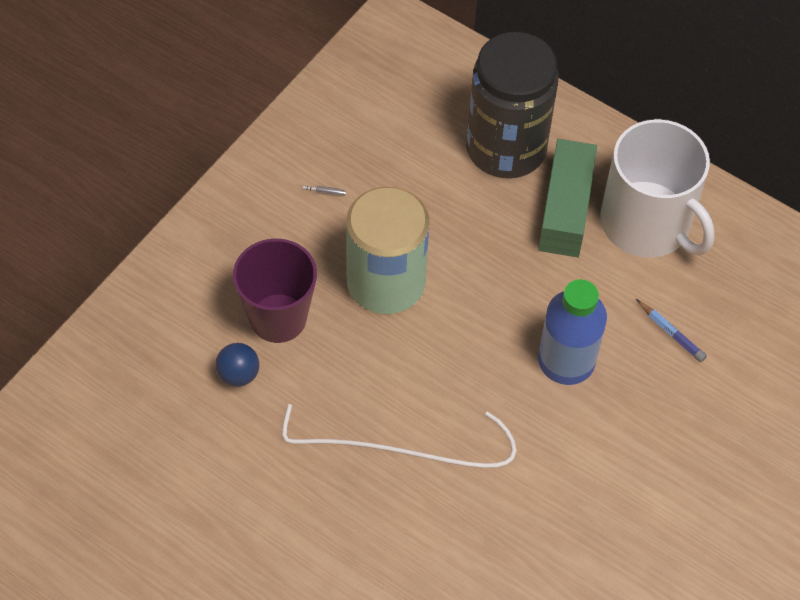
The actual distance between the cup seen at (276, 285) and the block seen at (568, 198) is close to 0.29 m.
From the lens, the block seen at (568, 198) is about 1.62 m away.
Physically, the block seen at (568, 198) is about 0.11 m in length.
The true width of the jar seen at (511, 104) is 0.08 m.
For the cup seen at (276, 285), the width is 0.07 m.
